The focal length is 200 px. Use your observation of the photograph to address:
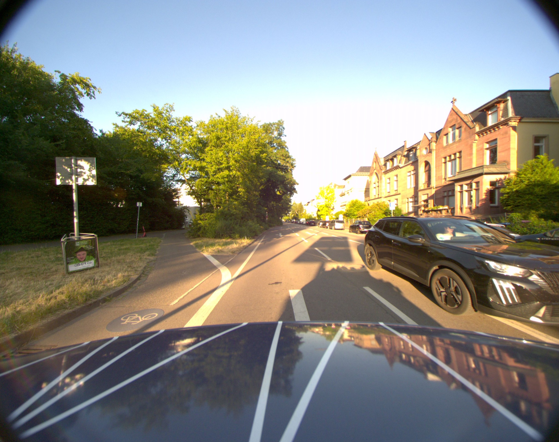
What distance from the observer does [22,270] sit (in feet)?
20.3

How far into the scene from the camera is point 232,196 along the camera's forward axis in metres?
23.4

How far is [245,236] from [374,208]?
2552 cm

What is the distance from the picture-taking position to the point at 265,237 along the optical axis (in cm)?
1974

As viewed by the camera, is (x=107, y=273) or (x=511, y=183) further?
(x=511, y=183)

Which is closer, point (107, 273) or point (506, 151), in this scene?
point (107, 273)

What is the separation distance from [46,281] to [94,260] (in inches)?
44.9

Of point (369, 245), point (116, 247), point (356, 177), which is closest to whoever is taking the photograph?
point (369, 245)

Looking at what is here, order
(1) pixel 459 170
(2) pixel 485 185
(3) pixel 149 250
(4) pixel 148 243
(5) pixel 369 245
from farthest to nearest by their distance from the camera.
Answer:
(1) pixel 459 170 > (2) pixel 485 185 > (4) pixel 148 243 > (3) pixel 149 250 > (5) pixel 369 245

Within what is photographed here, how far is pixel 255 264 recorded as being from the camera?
7.53m

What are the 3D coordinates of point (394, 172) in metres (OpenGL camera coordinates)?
(20.02, 8.86, -34.60)

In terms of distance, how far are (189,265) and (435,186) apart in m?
29.5

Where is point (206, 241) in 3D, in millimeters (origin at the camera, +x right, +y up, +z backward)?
(-5468, -1369, -14405)

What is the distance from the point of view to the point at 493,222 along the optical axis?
14.2 metres

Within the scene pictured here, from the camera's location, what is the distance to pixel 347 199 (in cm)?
5775

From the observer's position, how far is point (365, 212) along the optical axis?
3301cm

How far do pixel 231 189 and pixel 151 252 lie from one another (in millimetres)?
10693

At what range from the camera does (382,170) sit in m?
37.5

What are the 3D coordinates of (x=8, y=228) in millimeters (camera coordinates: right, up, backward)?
(-15955, -332, -11513)

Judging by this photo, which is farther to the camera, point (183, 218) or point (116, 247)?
point (183, 218)

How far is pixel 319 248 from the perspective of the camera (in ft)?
36.3

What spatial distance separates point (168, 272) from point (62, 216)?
1460 centimetres

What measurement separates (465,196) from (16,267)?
98.5 ft
